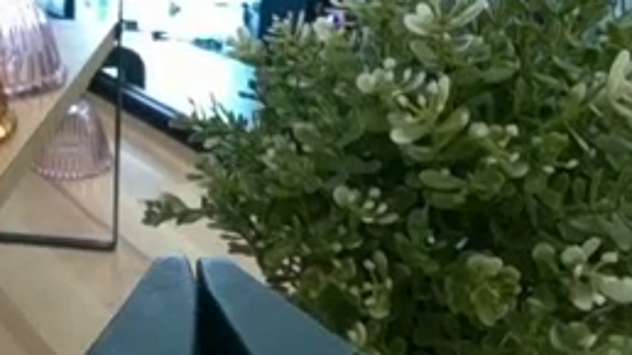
In this picture, how far from the camera is point <189, 160>? About 65.8 cm.
At what distance from the camera does point <327, 339> appear? Close to 8.4 cm.
So how far away from us is point <312, 133> in this picture? Approximately 24.8 cm.
Depth reading at point <598, 67>? Point <598, 67> sits about 24.8 cm away.
What distance separates point <589, 155> from the camera? 23.9 cm.
What's the z-distance of point <574, 79> from the camera? About 24.5 cm.
i need the depth for point <623, 86> I'd say 23.9 cm.
